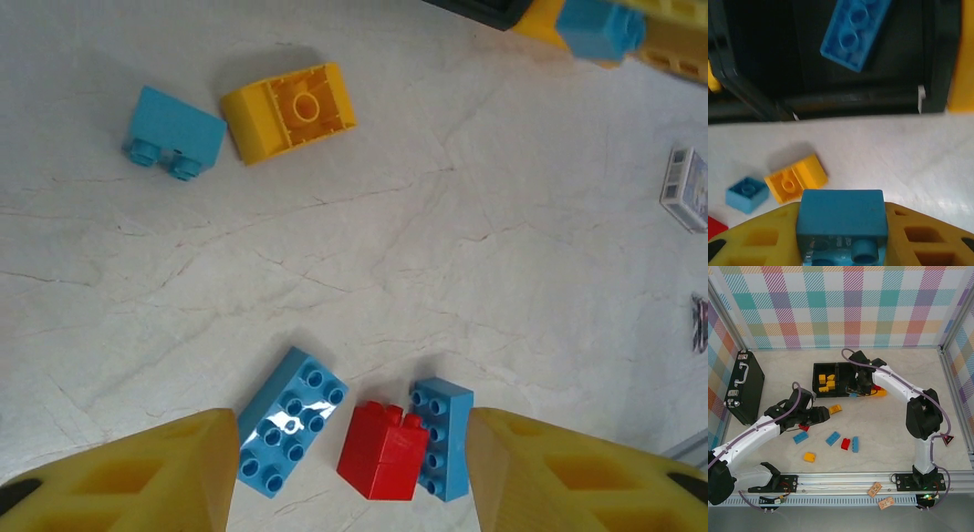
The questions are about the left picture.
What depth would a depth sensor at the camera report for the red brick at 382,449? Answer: That's 22.2 cm.
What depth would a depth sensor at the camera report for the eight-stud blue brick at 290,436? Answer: That's 20.7 cm.
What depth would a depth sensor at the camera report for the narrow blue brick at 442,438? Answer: That's 24.9 cm.
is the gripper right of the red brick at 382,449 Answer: no
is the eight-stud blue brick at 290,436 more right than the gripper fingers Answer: no
